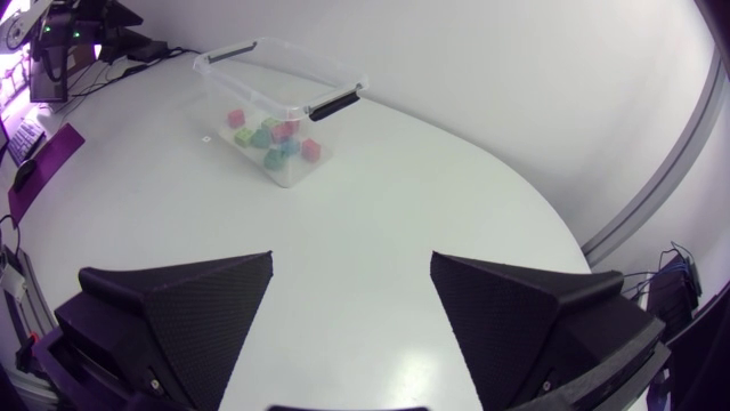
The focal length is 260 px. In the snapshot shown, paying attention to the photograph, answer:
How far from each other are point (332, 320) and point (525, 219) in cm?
48.3

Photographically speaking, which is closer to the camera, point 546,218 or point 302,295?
point 302,295

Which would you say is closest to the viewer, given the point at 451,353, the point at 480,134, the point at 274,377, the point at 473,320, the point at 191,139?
the point at 473,320

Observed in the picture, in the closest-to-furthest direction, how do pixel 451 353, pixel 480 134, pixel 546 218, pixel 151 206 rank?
pixel 451 353, pixel 151 206, pixel 546 218, pixel 480 134

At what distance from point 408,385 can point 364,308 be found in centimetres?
12.6

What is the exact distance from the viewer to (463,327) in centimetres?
7.4

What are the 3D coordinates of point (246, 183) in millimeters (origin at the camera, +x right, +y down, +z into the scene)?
(-189, -16, 428)

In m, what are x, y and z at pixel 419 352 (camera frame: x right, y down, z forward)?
(0.087, 0.217, 0.297)

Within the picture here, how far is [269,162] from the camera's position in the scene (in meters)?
0.411

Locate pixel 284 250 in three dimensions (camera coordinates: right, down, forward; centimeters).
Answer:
(-10.2, 8.5, 36.3)

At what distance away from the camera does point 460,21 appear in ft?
1.554

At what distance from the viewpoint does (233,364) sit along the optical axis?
0.065m

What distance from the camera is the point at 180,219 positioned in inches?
13.83

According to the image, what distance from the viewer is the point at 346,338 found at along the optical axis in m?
0.297

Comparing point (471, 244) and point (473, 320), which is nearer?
point (473, 320)

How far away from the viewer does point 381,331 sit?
0.311 meters

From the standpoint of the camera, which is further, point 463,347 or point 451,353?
point 451,353

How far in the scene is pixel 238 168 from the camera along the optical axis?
44.6 cm

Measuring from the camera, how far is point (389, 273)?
1.217 feet

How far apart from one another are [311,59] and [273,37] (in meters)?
0.373

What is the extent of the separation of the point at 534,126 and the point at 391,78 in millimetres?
417

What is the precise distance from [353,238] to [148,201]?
37.0 cm

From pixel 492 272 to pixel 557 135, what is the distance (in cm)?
73.5
